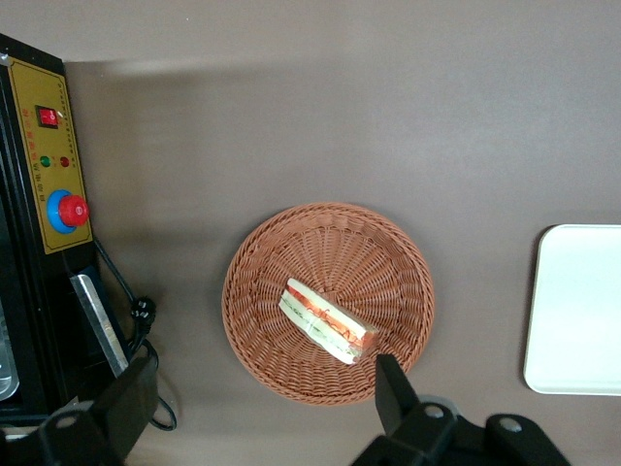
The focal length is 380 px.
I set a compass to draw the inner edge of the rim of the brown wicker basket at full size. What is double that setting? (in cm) 27.3
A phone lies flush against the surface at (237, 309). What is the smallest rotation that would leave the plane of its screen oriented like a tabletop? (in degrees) 63
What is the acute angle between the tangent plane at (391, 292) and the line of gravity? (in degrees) 87
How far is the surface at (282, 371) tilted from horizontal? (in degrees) 59
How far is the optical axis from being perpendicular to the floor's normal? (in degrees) 80
